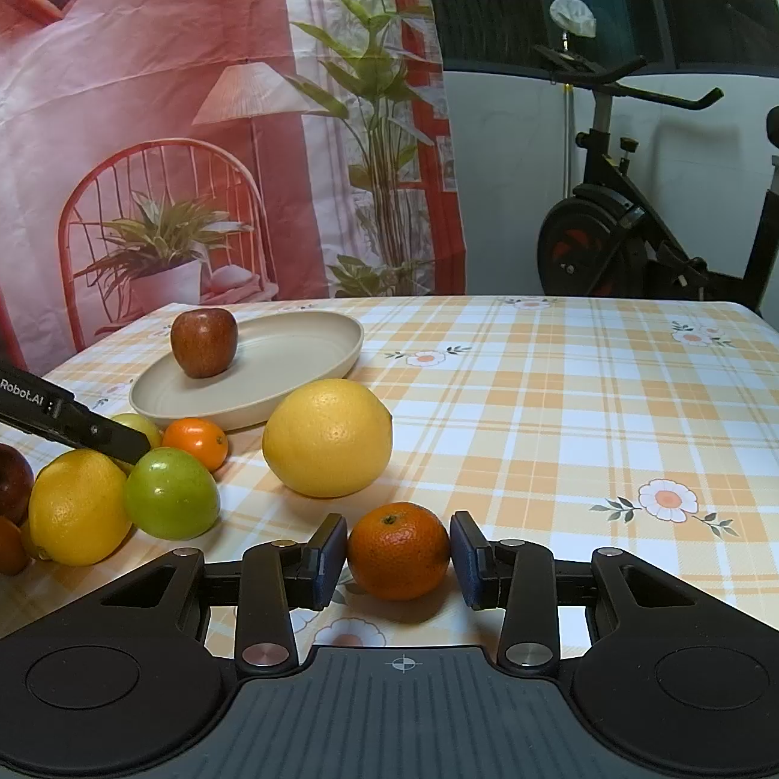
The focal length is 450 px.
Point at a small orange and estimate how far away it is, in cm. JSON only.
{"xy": [397, 553], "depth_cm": 13.3}
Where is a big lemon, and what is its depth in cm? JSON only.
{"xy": [327, 439], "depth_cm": 19.1}
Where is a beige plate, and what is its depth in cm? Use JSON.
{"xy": [284, 352], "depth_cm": 38.9}
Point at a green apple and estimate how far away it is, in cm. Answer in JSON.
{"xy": [170, 493], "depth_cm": 18.3}
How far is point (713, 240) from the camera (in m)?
1.022
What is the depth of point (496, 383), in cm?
30.3
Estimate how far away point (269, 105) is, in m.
0.698
